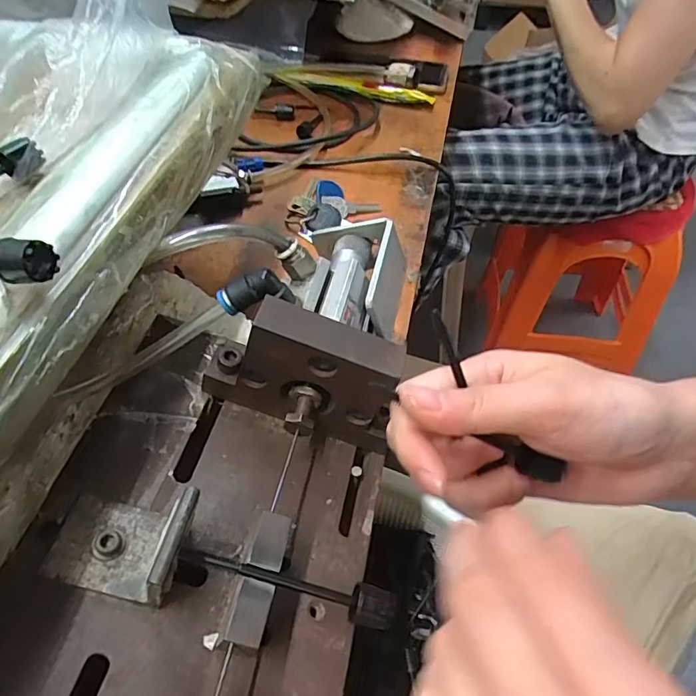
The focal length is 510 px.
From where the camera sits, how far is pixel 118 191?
22.4 centimetres

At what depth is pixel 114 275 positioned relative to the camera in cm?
21.1

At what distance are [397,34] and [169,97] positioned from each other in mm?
603

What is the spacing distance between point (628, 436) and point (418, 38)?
737 millimetres

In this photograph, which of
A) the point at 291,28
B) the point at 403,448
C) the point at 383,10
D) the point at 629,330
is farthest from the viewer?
the point at 629,330

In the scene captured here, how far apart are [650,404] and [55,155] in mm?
282

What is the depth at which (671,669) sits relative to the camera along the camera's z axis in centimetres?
33.0

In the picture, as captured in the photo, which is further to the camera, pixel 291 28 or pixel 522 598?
pixel 291 28

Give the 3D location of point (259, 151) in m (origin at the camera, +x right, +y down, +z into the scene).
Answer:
(-0.090, -0.201, 0.520)

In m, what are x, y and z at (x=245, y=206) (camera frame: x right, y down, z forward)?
(-0.093, -0.129, 0.464)

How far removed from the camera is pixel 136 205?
228mm

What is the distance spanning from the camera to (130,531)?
0.218 metres

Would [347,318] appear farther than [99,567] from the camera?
Yes

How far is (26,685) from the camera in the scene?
0.608 feet

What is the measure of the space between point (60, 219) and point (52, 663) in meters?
0.170

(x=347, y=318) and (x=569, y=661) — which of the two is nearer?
(x=569, y=661)

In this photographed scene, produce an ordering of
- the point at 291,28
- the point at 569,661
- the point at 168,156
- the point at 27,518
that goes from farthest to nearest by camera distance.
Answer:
the point at 291,28 > the point at 168,156 > the point at 27,518 > the point at 569,661

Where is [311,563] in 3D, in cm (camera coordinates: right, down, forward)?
(-1.7, 10.1, 23.8)

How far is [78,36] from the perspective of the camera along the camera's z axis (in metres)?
0.243

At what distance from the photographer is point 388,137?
1.819 feet

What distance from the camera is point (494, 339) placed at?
4.087ft

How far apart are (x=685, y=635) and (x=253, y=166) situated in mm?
502

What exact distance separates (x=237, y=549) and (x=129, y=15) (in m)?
0.284
